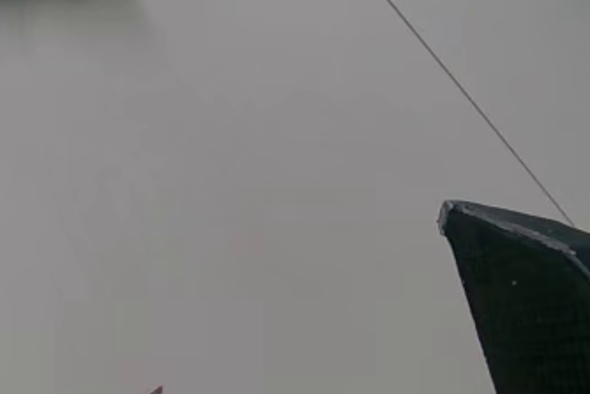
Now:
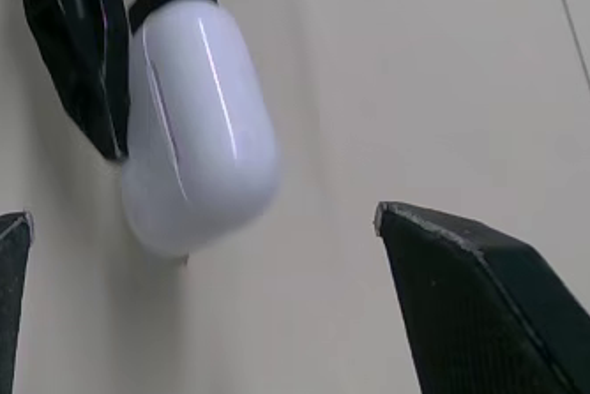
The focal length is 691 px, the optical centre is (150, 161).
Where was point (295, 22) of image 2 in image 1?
[201, 156]
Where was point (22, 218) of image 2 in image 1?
on the gripper
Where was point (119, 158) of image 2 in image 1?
moved
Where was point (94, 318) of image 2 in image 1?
out of view
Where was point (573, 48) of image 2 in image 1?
[459, 94]
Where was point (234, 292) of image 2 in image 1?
out of view
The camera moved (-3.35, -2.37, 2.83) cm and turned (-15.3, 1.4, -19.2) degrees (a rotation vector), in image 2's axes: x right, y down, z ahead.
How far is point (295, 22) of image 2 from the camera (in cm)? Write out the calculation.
Match in image 1: (201, 156)
Lens distortion: small
Without the rotation = (201, 156) rotated by (15.3, -1.4, 19.2) degrees = (216, -14)
Parallax in x = 216 − 295 = -79 px
Pixels from centre = 216 − 150 = 66 px
Depth = (focal length × move right − pixels from centre × move ahead) / parallax = (691 × (-3.35) − 66 × 2.83) / (-79) = (-2314.85 − 186.78) / (-79) = -2501.63 / (-79) = 31.7 cm
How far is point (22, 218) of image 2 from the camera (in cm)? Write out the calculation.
Match in image 1: it moves with the camera, so can't triangulate
Depth ≈ 10.0 cm
